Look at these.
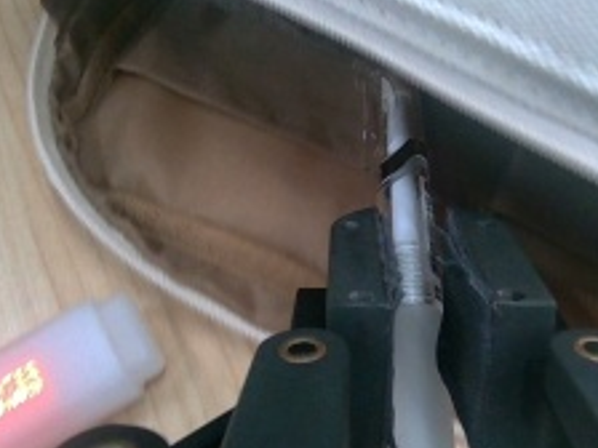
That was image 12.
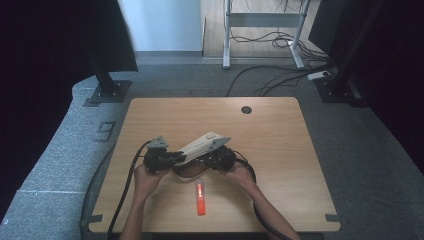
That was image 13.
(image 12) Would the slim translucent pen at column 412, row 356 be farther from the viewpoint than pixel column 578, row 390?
Yes.
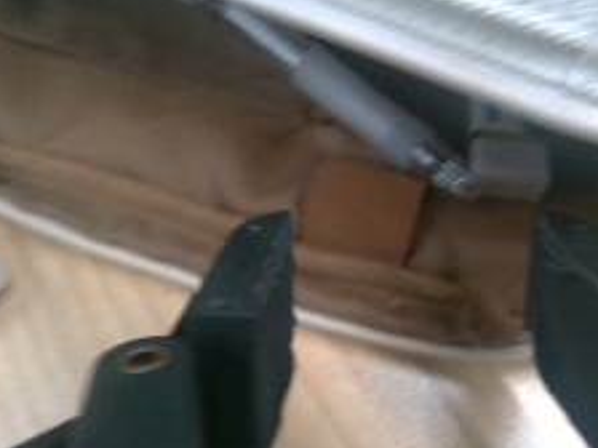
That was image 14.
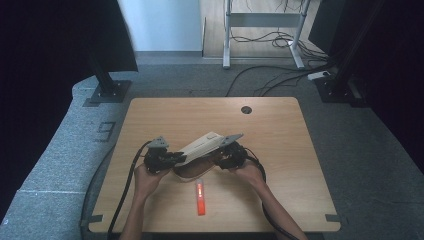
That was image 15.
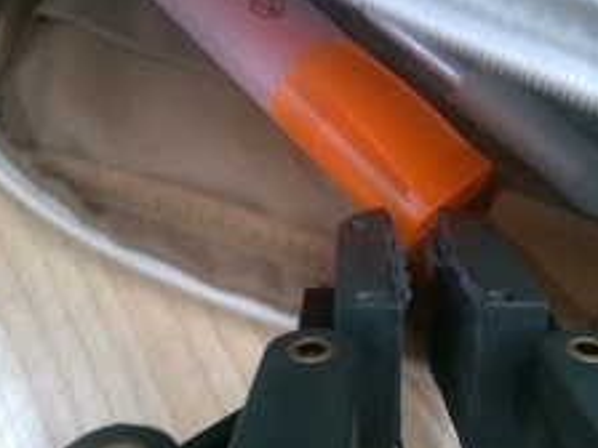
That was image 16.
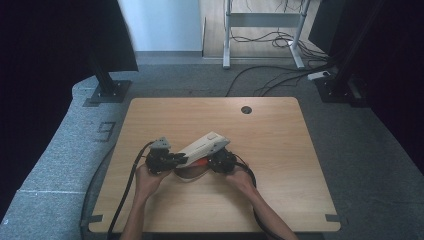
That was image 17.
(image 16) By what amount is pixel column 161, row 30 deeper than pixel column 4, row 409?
2.3 cm.
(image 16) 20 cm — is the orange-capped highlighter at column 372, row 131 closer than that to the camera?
Yes.
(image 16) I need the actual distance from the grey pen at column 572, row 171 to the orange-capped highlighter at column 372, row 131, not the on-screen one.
4.3 cm.
